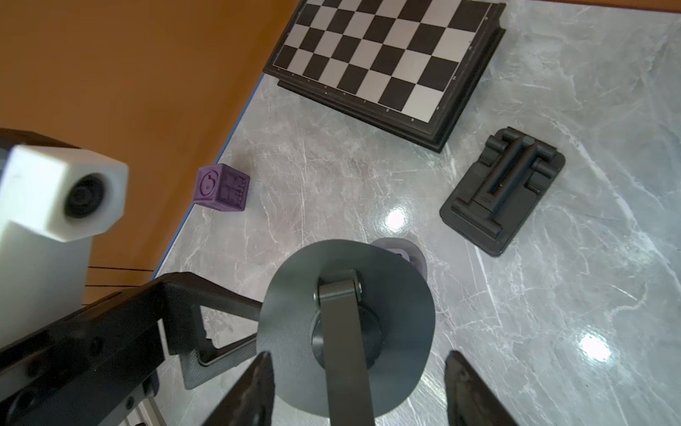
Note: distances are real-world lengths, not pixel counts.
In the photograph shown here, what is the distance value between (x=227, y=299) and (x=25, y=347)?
8.0 centimetres

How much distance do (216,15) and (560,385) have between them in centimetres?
65.1

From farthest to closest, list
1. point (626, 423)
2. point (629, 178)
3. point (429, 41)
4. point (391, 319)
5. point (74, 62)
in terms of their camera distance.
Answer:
point (74, 62) > point (429, 41) > point (629, 178) > point (626, 423) > point (391, 319)

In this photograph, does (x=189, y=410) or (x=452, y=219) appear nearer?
(x=452, y=219)

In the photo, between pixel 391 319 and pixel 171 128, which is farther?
pixel 171 128

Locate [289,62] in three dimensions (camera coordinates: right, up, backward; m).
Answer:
(-0.075, 0.215, -0.441)

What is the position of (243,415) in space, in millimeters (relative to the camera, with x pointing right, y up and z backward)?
(-23, -45, -74)

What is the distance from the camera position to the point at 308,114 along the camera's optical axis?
45.3 centimetres

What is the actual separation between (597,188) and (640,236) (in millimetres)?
48

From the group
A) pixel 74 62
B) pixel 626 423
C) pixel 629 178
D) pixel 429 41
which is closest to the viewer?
pixel 626 423

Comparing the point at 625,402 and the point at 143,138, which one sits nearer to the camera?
the point at 625,402

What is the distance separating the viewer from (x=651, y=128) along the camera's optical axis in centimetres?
23.8

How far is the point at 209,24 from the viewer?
0.495 m

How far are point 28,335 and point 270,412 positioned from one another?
118mm

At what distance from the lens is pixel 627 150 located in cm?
24.3

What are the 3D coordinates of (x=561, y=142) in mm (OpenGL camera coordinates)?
(222, 66, -271)

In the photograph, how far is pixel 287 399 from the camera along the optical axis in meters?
0.143

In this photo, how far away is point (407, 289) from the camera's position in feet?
0.450

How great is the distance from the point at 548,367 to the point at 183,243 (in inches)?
21.47

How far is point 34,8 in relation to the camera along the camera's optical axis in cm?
37.1

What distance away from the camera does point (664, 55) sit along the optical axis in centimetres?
24.2

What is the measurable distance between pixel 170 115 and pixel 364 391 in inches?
22.04

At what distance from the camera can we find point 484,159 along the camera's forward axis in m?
0.290
